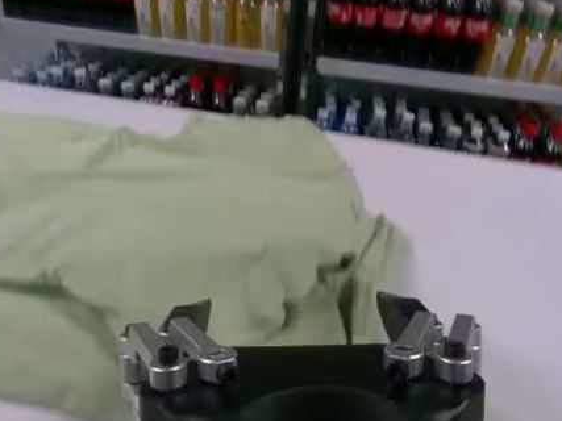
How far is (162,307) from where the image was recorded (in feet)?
0.95

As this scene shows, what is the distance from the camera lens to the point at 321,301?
0.30 metres

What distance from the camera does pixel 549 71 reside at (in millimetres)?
1135

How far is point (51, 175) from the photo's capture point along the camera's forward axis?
0.41m

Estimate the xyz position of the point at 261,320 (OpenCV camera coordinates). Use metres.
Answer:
(-0.013, 0.071, 0.283)

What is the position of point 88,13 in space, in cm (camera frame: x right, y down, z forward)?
(-56.7, -58.0, 128.9)

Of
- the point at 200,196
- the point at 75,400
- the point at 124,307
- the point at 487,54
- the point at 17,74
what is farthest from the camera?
the point at 17,74

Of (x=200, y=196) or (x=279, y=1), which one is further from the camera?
(x=279, y=1)

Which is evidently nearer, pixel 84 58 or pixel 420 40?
pixel 420 40

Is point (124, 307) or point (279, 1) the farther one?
point (279, 1)

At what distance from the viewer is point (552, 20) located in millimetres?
1092

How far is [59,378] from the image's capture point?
0.24m

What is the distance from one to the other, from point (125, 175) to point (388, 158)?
288 millimetres

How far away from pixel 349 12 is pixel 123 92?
0.73 metres

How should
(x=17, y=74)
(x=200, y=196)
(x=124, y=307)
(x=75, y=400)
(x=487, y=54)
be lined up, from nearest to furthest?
(x=75, y=400) → (x=124, y=307) → (x=200, y=196) → (x=487, y=54) → (x=17, y=74)

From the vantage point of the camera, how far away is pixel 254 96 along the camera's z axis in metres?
1.39

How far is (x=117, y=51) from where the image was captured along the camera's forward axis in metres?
1.54

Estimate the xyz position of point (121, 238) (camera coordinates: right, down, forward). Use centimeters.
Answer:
(-12.4, 2.2, 34.1)

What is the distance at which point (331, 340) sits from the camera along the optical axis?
27.8 centimetres

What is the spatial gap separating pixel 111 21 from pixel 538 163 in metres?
1.31

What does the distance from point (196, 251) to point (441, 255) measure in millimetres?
197

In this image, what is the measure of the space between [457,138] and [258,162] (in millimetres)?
959

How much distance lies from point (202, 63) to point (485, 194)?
1214 mm
